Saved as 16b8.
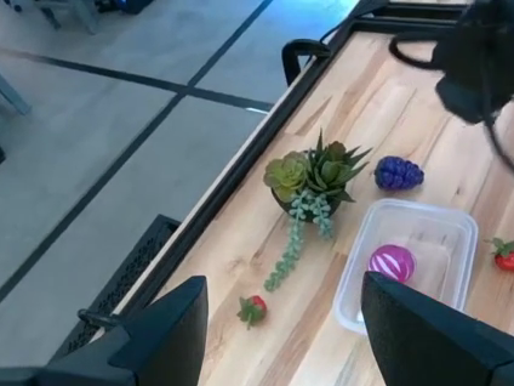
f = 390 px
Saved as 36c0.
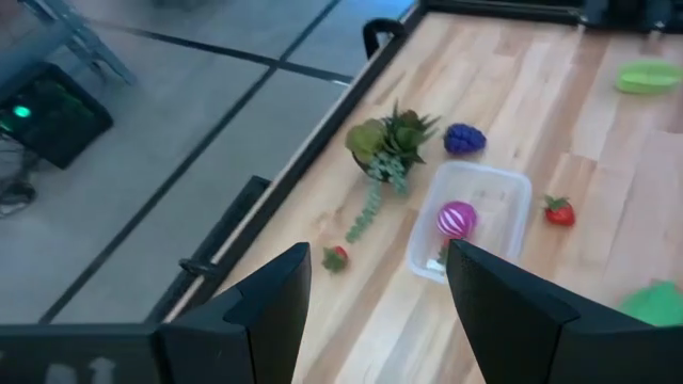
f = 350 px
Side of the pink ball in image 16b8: right.
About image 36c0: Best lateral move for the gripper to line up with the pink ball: right.
